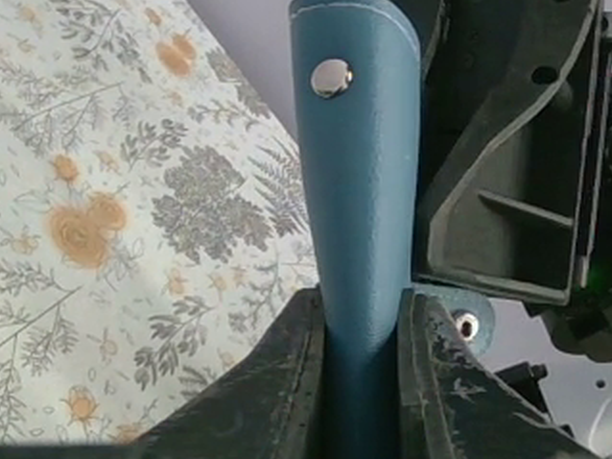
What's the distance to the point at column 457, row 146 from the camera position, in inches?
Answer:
Somewhere near 8.0 in.
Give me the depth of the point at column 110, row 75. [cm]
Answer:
66.5 cm.
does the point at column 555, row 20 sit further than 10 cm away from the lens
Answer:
Yes.
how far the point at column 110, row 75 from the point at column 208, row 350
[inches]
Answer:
Somewhere around 9.7 in.
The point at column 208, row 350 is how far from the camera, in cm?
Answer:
It's 55.7 cm away.
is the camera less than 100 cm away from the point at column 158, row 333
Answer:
Yes.
